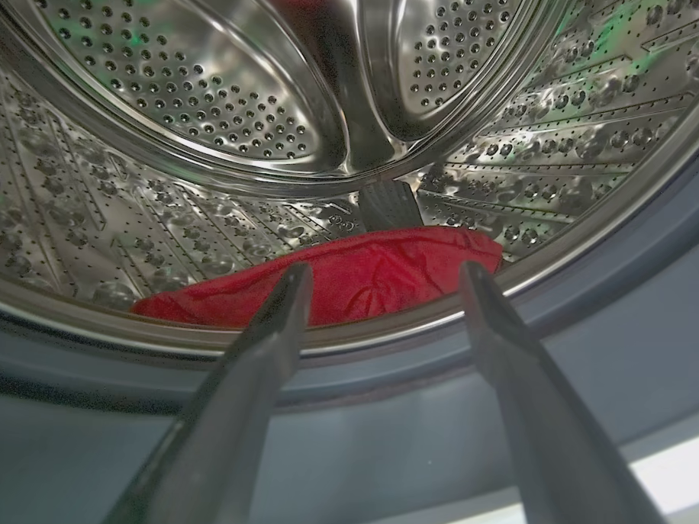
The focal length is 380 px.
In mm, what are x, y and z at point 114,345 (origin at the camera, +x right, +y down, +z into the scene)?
(-102, 37, 176)

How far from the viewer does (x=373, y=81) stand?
0.413 meters

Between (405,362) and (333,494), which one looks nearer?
(333,494)

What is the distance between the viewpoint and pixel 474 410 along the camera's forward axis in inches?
6.91

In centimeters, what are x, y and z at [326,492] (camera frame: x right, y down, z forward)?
(-0.9, 9.7, 16.3)

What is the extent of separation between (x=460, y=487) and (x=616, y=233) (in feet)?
0.458

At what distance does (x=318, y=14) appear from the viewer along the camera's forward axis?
365 mm

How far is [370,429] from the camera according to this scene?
18.2 centimetres

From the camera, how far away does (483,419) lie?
0.171 m

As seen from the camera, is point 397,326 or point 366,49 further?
point 366,49

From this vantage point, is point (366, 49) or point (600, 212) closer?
point (600, 212)

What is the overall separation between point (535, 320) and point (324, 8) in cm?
34.9

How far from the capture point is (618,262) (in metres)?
0.167

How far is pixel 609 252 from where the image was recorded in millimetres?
173

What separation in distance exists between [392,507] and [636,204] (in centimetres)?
17.8

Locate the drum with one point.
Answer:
(213,101)

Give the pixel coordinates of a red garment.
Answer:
(395, 253)

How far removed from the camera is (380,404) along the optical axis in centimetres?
18.9

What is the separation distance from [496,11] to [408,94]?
0.403 ft
